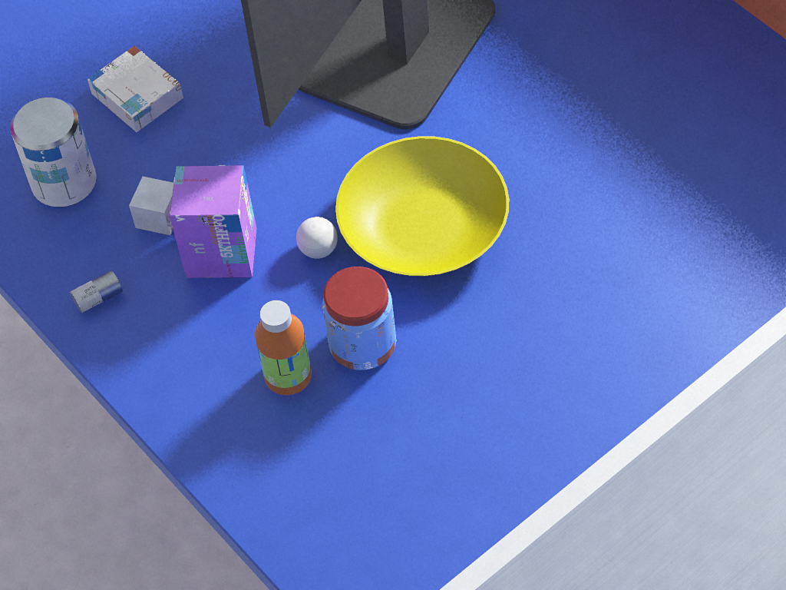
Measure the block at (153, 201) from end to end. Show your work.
Real span ≈ 5.6 cm
Opposite edges: (148, 229), (158, 180)
Span in the image = √((158 - 148)² + (229 - 180)²) = 50 px
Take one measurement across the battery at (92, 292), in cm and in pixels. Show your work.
Real span ≈ 5.2 cm
Opposite edges: (74, 302), (118, 280)
Span in the image = √((118 - 74)² + (302 - 280)²) = 49 px
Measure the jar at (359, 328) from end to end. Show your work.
Real span ≈ 11.1 cm
Opposite edges: (352, 266), (365, 369)
Span in the image = √((365 - 352)² + (369 - 266)²) = 104 px
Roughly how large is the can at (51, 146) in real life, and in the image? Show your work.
Real span ≈ 12.5 cm
Opposite edges: (36, 99), (71, 204)
Span in the image = √((71 - 36)² + (204 - 99)²) = 111 px
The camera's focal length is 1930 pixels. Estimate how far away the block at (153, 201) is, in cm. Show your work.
Distance = focal length · real span / span in the image = 1930 · 5.6 / 50 = 216.2 cm
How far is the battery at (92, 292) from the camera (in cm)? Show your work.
Distance = focal length · real span / span in the image = 1930 · 5.2 / 49 = 204.8 cm
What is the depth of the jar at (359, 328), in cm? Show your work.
Distance = focal length · real span / span in the image = 1930 · 11.1 / 104 = 206.0 cm
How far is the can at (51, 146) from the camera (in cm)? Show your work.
Distance = focal length · real span / span in the image = 1930 · 12.5 / 111 = 217.3 cm
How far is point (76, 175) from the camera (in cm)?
211.4
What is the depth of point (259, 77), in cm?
194.5
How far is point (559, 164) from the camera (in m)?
2.139
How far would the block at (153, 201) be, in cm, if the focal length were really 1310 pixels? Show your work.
Distance = focal length · real span / span in the image = 1310 · 5.6 / 50 = 146.7 cm
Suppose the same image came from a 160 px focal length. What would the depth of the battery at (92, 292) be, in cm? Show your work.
Distance = focal length · real span / span in the image = 160 · 5.2 / 49 = 17.0 cm
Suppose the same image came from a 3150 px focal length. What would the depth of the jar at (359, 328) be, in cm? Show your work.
Distance = focal length · real span / span in the image = 3150 · 11.1 / 104 = 336.2 cm
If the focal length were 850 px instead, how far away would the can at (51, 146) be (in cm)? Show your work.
Distance = focal length · real span / span in the image = 850 · 12.5 / 111 = 95.7 cm
